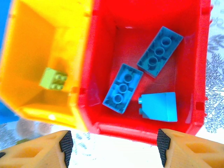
Prompt: gripper aperture needed for the green lego at x=54, y=79?
Response: 0.035 meters.

Prompt: What is the direct line distance between the green lego at x=54, y=79 and the yellow bin at x=35, y=52?
Response: 0.056 meters.

